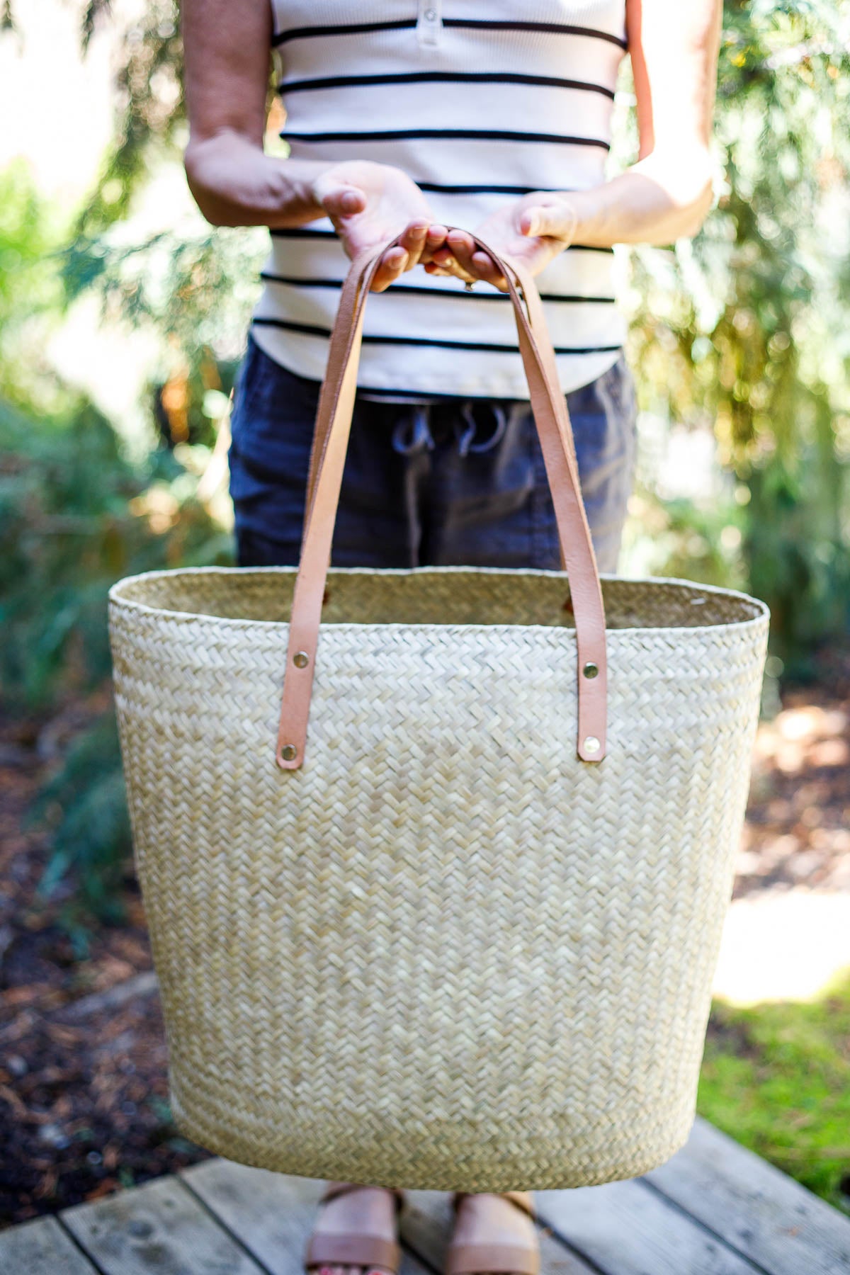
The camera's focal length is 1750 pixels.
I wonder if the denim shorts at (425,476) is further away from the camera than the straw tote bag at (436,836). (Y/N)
Y
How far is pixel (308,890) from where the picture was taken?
Roughly 125.8 centimeters
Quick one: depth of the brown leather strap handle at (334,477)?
Roughly 126.9 centimeters
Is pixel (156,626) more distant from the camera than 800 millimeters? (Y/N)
Y
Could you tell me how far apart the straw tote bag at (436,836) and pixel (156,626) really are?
Roughly 25.6 centimeters
